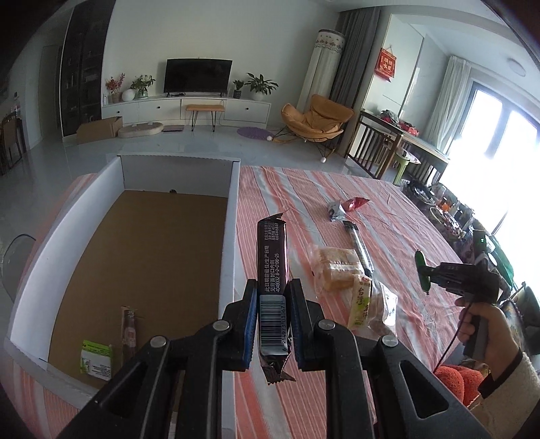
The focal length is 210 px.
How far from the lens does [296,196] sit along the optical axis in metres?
0.57

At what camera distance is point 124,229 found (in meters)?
0.34

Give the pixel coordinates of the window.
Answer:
(506, 162)

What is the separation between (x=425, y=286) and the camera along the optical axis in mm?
319

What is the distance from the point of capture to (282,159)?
1945 mm

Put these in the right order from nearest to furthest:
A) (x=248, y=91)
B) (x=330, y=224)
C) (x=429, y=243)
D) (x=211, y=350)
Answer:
(x=211, y=350) → (x=330, y=224) → (x=429, y=243) → (x=248, y=91)

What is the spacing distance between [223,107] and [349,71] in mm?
1693

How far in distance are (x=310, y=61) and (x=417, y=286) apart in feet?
9.77

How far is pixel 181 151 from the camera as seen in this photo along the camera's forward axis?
175.9cm

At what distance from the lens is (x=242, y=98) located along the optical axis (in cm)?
233.2

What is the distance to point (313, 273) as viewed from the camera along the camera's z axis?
346mm

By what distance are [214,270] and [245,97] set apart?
278.8 centimetres

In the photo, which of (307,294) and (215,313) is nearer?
(215,313)

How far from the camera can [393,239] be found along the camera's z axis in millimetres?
528

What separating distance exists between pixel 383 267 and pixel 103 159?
2.37m

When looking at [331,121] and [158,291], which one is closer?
[158,291]

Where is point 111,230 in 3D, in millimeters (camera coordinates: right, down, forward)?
(-331, -3, 331)

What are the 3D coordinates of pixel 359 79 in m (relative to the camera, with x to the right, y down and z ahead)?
(1.078, -1.894, 1.904)
